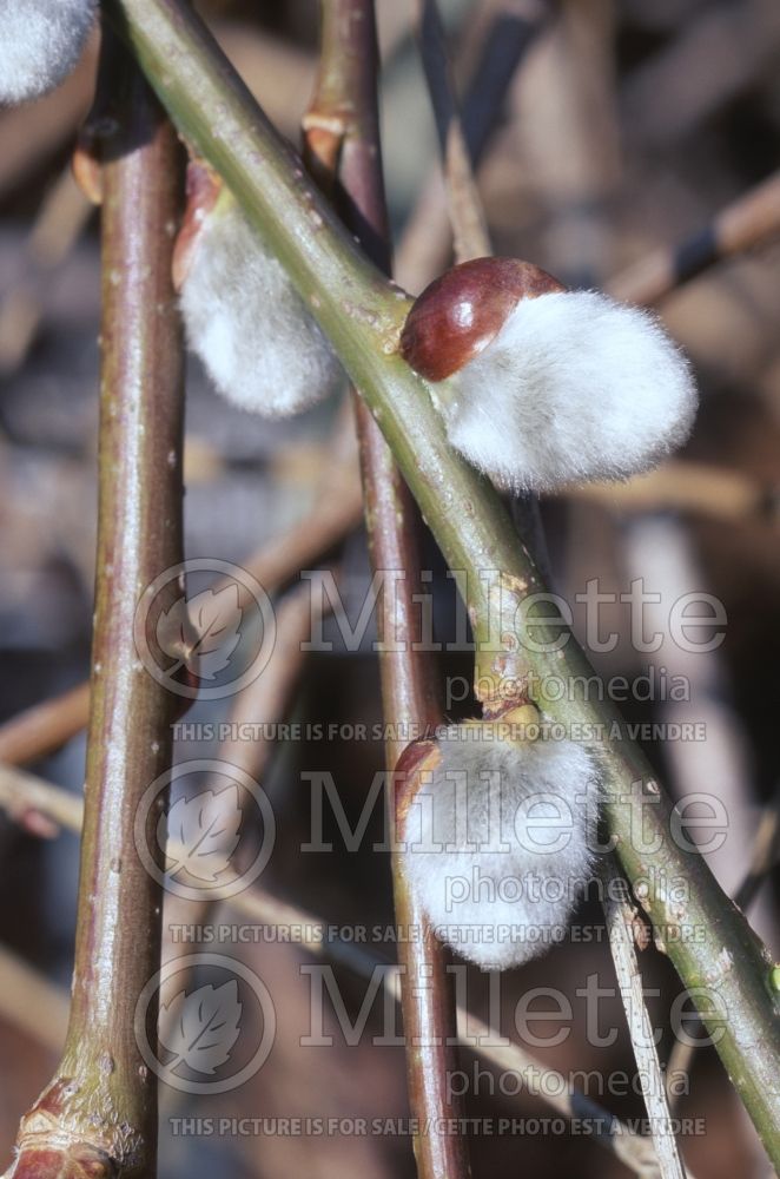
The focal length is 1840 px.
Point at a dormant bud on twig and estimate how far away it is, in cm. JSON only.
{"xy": [547, 376], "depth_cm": 8.7}
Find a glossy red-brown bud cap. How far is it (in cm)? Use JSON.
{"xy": [467, 313], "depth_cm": 8.8}
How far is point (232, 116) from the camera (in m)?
0.097
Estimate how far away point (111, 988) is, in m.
0.093
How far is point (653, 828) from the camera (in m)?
0.088
